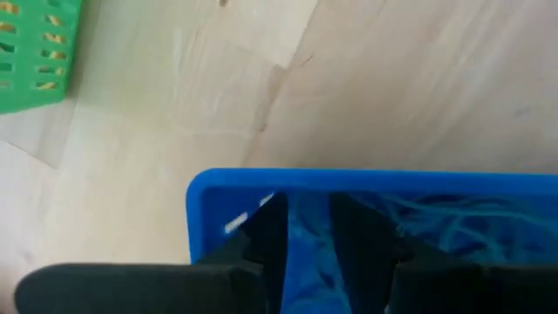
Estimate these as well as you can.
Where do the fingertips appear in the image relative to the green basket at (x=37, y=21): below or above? below
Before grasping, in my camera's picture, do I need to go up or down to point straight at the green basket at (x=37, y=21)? up
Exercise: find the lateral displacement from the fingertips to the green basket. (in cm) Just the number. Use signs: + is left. +10.7
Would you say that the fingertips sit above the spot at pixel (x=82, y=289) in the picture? yes
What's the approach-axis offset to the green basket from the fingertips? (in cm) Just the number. 2.7
